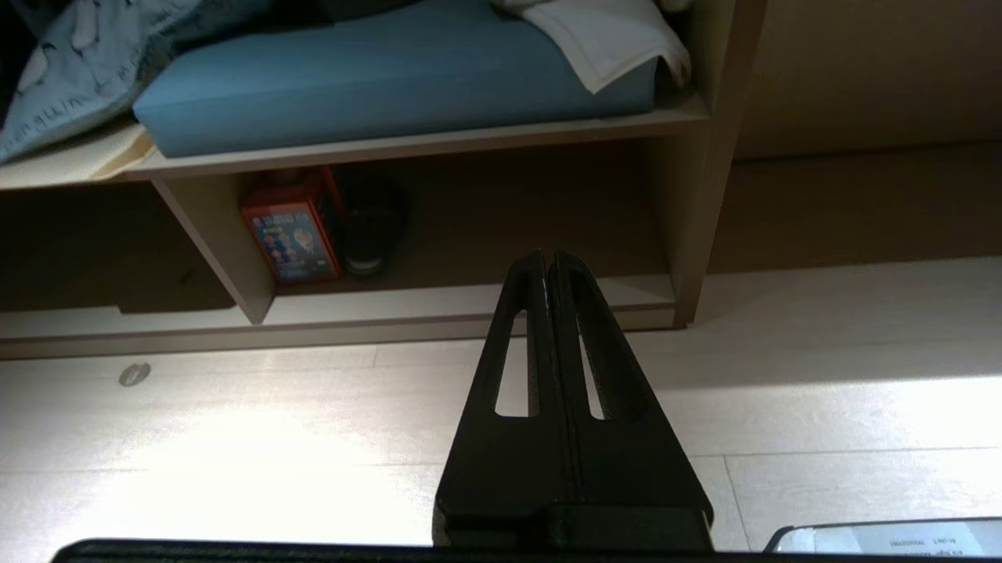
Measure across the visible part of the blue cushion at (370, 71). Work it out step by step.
True size ~ 58.4 cm
Endpoints: (143, 93), (561, 53)
Size in the image = sqrt((561 - 143)**2 + (93 - 53)**2) = 420 px
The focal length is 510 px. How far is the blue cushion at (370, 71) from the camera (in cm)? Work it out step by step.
Distance = focal length * true size / size in the image = 510 * 58.4 / 420 = 70.9 cm
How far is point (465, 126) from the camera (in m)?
0.704
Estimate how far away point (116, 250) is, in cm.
119.5
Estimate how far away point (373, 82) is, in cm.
67.4
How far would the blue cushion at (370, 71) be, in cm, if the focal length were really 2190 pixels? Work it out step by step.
Distance = focal length * true size / size in the image = 2190 * 58.4 / 420 = 304.5 cm
